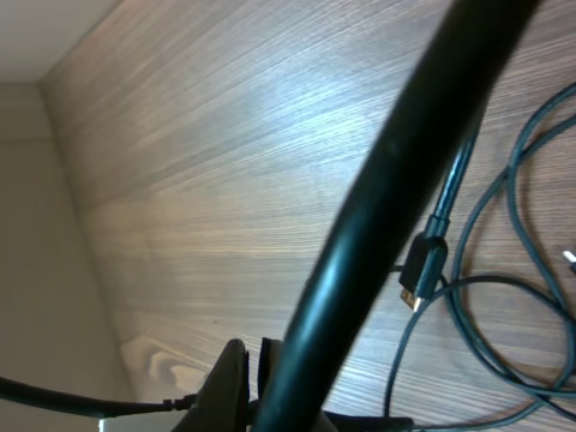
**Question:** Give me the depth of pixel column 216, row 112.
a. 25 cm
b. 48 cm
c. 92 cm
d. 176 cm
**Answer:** b

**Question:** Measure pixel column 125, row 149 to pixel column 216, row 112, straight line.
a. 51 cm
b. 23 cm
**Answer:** b

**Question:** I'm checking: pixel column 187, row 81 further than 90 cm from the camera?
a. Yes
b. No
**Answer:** b

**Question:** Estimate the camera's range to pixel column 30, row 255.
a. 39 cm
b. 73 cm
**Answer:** b

